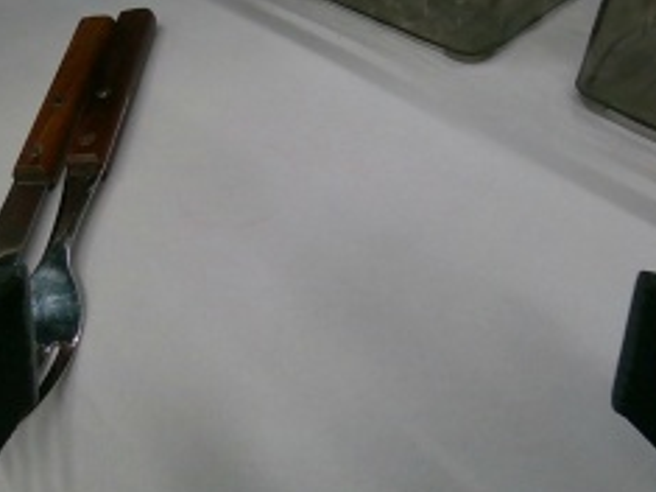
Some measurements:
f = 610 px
As far as I can tell, the spot at pixel (478, 202) is 18.2 cm from the camera.
Of the spot at pixel (308, 85) and the spot at pixel (478, 169), the one farther from the camera is the spot at pixel (308, 85).
The camera sees the spot at pixel (492, 183) at a depth of 18.7 cm.
Along the camera's viewing axis, the spot at pixel (300, 197) is 18.8 cm out.
